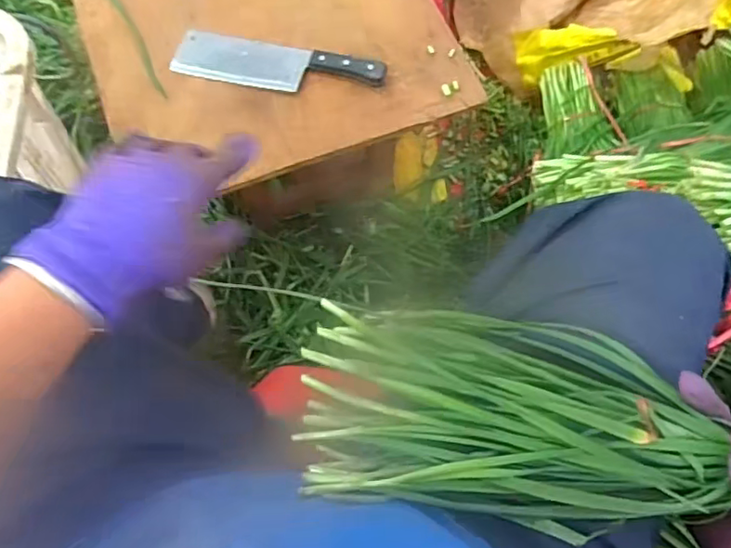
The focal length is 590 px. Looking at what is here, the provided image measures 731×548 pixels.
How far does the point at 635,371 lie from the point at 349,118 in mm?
484

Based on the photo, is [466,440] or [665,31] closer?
[466,440]

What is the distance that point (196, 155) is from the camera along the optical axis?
39.6 cm

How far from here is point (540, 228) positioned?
53.3 centimetres

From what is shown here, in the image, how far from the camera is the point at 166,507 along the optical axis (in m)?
0.35

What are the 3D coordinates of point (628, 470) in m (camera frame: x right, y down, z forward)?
(0.158, 0.118, 0.347)

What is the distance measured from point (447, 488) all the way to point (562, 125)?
2.333 ft

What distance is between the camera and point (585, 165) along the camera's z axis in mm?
706

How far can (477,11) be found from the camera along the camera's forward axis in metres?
1.17

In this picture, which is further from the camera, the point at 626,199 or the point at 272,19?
the point at 272,19

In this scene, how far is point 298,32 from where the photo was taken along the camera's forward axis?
2.582 ft

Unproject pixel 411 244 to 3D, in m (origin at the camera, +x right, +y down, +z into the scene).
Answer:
(0.073, -0.046, 0.919)

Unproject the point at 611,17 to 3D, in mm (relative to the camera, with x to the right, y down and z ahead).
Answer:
(479, -500, 1128)

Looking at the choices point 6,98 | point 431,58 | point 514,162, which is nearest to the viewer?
point 6,98

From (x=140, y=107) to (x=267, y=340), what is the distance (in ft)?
1.09

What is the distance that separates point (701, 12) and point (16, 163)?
0.93 meters

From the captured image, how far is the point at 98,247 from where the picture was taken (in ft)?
1.07

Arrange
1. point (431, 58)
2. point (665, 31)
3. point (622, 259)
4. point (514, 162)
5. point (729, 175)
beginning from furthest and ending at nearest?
point (514, 162)
point (665, 31)
point (431, 58)
point (729, 175)
point (622, 259)

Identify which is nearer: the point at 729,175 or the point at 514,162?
the point at 729,175

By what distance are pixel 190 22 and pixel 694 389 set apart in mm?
742

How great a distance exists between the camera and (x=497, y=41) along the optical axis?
1056mm

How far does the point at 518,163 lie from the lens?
3.341 feet

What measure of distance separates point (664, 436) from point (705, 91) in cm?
78.4
